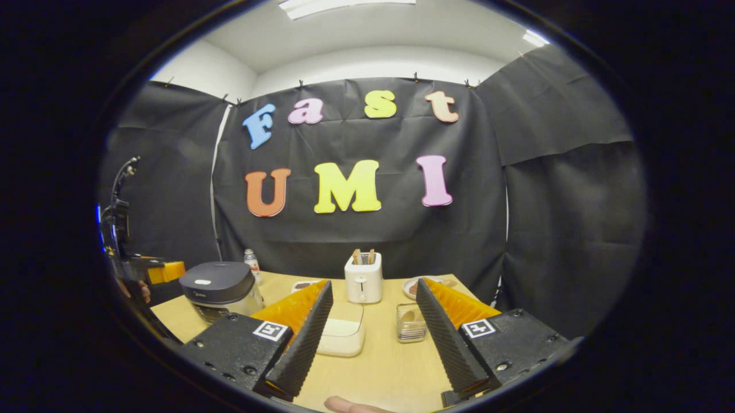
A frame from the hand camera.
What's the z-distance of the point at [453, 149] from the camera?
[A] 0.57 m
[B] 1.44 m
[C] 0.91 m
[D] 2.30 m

[C] 0.91 m

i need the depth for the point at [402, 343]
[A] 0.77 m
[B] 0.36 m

[B] 0.36 m

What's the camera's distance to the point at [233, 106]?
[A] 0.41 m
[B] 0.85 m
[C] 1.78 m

[B] 0.85 m

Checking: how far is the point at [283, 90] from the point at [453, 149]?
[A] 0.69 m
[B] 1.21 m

[B] 1.21 m

